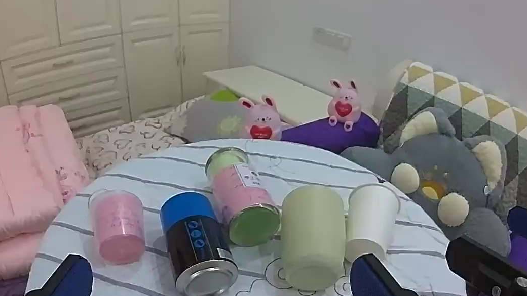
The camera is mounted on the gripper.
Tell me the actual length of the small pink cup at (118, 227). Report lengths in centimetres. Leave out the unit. 8.9
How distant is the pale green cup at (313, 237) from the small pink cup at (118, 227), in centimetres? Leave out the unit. 20.6
